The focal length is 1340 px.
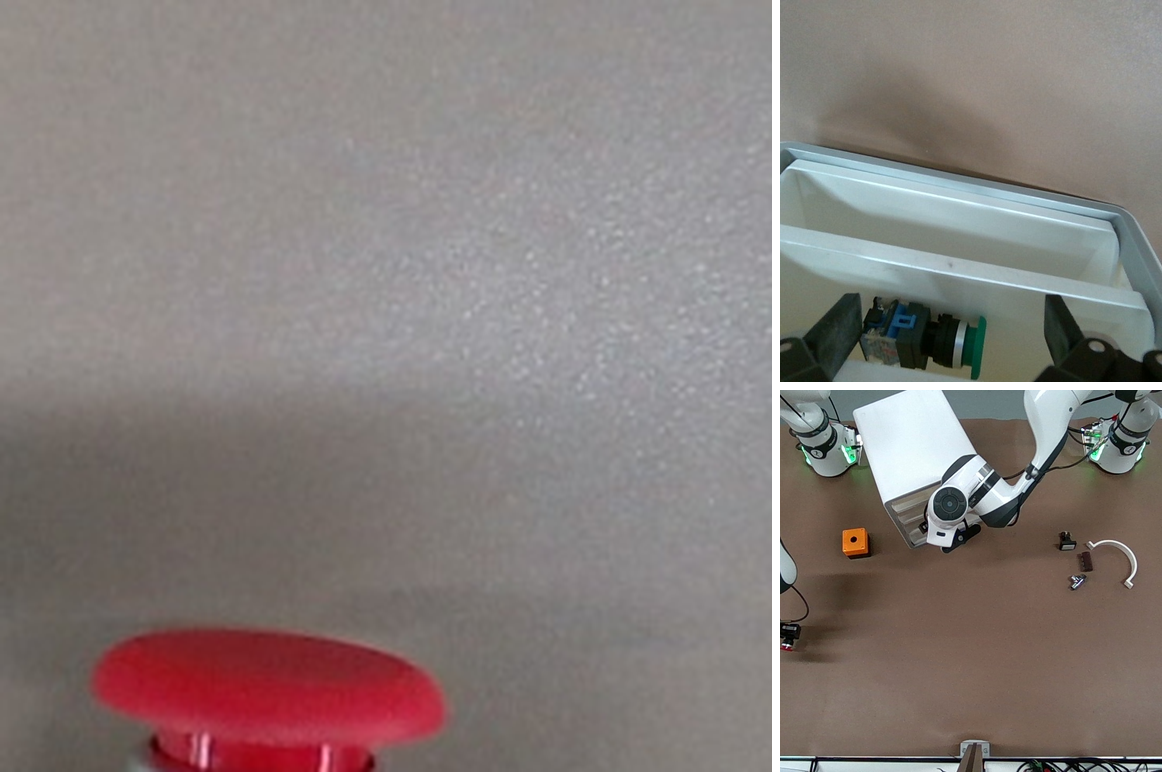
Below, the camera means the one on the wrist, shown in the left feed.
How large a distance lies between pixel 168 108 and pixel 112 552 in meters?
0.06

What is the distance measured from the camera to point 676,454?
185 millimetres

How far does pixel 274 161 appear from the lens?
0.18 metres

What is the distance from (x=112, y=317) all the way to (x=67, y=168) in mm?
21

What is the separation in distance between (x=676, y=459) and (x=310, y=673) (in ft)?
0.22

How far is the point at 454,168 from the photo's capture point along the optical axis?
0.603 feet

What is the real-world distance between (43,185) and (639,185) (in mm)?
80

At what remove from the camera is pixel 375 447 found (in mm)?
183

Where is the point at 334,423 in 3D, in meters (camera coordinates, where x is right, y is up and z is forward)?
(-0.007, -0.005, 0.183)

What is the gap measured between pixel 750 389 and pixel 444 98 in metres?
0.06

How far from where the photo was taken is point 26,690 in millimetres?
181

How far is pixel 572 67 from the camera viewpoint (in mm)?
185

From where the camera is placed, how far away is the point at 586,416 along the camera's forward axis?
18.4 cm

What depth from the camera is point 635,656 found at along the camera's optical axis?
0.604 ft

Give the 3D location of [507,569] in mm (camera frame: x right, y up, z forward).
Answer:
(17, -25, 184)

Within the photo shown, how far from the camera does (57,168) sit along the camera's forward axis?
182 mm

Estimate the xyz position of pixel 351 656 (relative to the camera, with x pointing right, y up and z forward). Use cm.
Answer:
(-0.4, -3.1, 15.2)

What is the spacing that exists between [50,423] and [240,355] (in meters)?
0.03
